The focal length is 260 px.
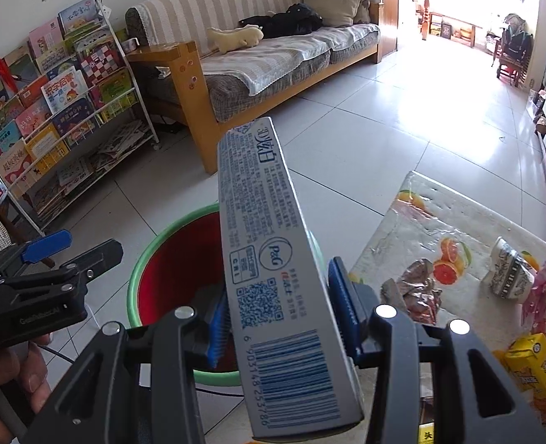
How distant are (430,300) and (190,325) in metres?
0.23

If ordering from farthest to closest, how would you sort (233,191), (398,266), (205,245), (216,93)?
(216,93) > (205,245) > (398,266) > (233,191)

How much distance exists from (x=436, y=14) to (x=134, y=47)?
4575 millimetres

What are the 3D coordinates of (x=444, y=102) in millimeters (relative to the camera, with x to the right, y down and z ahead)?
(1201, -814, 1343)

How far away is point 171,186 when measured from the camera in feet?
3.65

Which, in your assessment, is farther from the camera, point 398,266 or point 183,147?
point 183,147

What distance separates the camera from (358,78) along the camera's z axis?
1622mm

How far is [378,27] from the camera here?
1.48m

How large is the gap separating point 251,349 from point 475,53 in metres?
4.50

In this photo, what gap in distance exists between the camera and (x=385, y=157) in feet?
3.47

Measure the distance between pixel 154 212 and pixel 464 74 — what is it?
287.4 centimetres

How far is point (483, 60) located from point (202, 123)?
3.83m

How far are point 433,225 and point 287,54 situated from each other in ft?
3.61

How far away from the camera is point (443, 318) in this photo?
0.785 ft

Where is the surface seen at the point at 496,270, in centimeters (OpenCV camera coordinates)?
(28.7, 7.2, 23.1)

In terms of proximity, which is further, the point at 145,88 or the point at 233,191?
the point at 145,88

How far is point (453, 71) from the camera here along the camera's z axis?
172.5cm

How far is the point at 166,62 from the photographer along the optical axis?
0.73 metres

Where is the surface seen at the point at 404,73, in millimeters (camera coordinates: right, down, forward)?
(1101, -1230, 1667)

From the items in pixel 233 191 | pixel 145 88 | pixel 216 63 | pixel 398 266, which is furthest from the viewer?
pixel 145 88

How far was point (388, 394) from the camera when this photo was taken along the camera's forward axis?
46 millimetres

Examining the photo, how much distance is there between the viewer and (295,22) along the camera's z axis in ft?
4.07

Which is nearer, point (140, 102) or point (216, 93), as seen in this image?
point (216, 93)
